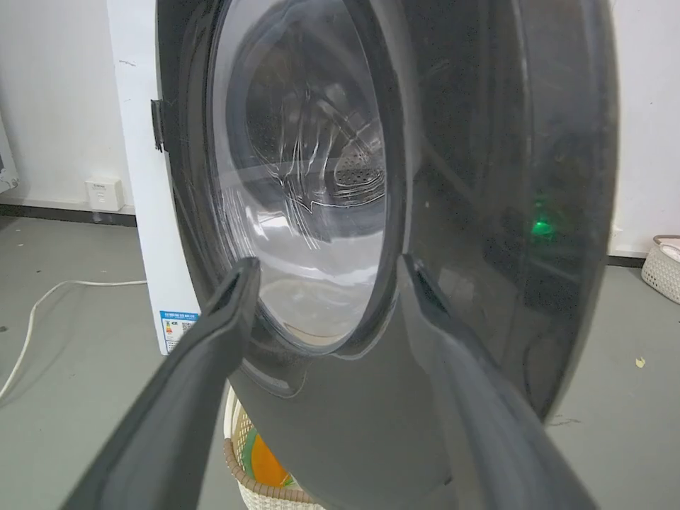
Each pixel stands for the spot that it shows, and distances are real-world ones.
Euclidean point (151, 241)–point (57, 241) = 740 millimetres.
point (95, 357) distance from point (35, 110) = 768 millimetres.
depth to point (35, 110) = 931 millimetres.
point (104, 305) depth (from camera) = 807 millimetres.
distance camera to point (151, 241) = 535 millimetres.
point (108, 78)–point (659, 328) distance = 1702 millimetres.
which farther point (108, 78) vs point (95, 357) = Point (108, 78).
